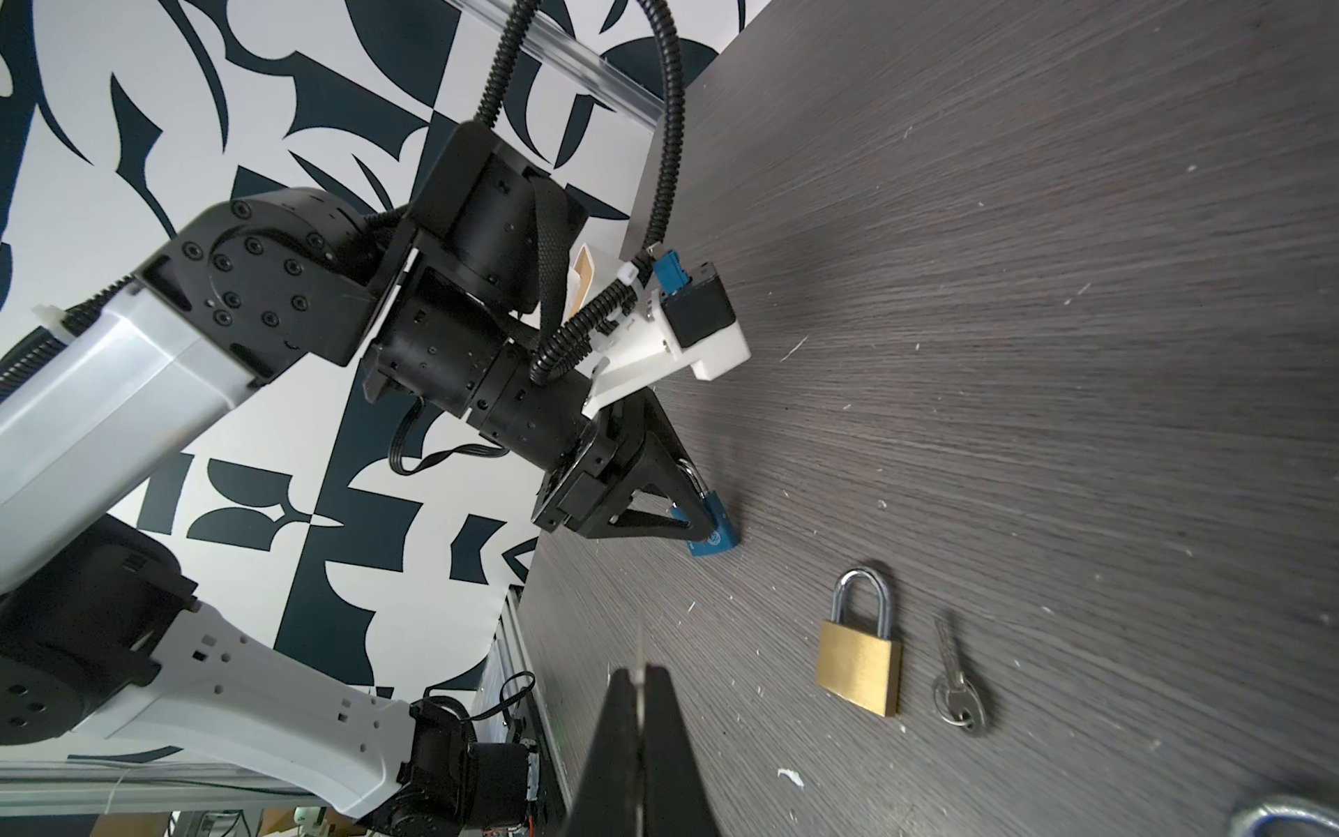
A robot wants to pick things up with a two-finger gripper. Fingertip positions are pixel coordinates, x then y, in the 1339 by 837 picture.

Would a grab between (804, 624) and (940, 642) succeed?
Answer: Yes

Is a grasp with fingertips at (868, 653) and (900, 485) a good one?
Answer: No

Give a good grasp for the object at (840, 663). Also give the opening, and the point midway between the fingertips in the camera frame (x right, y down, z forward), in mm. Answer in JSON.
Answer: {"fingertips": [[815, 615], [930, 652]], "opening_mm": 56, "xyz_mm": [98, 85, 204]}

